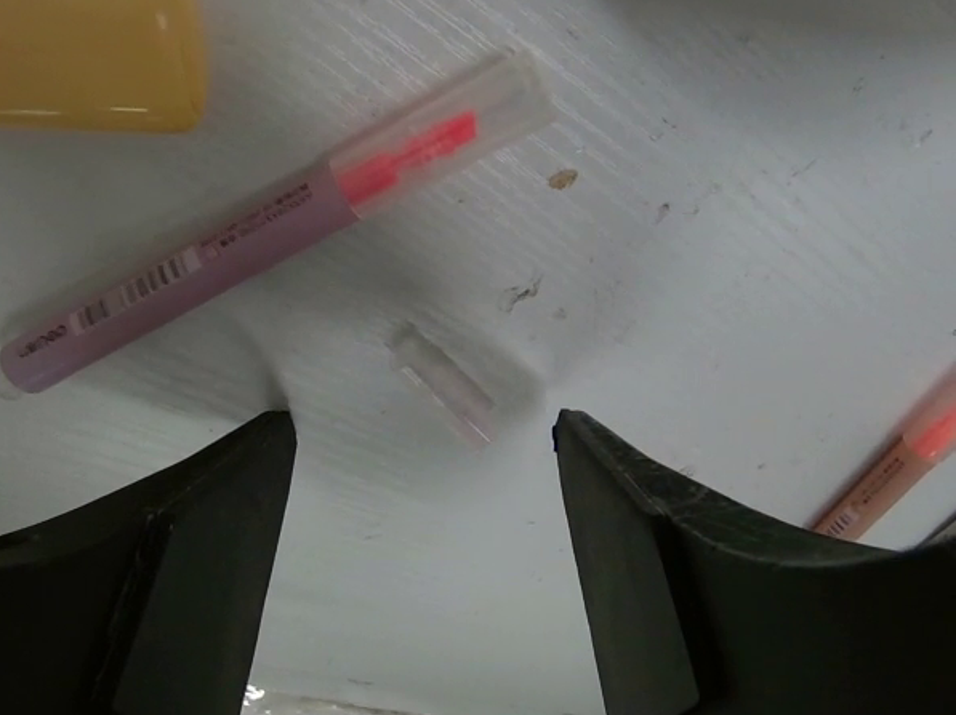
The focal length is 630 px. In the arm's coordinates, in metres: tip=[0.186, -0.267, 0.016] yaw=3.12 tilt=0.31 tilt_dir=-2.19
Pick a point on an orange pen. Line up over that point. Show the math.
Orange pen: pixel (926, 442)
Going straight down, the gripper lands at: (421, 408)
Error right in the picture: about 0.153 m
Error up in the picture: about -0.033 m
Picture right, in the arm's axes = (cos(yaw), sin(yaw)) = (cos(3.12), sin(3.12)) = (-1.000, 0.022)
Picture up, in the arm's axes = (-sin(yaw), cos(yaw)) = (-0.022, -1.000)
Move = error right * picture right + error up * picture up = 0.153 * (-1.000, 0.022) + (-0.033) * (-0.022, -1.000) = (-0.152, 0.036) m
Target = tip + move = (0.186, -0.267) + (-0.152, 0.036) = (0.034, -0.231) m
Length of the move = sqrt((-0.152)^2 + 0.036^2) = 0.156 m
Lined up to begin with (within 0.02 m)? 0.156 >= 0.02, so no
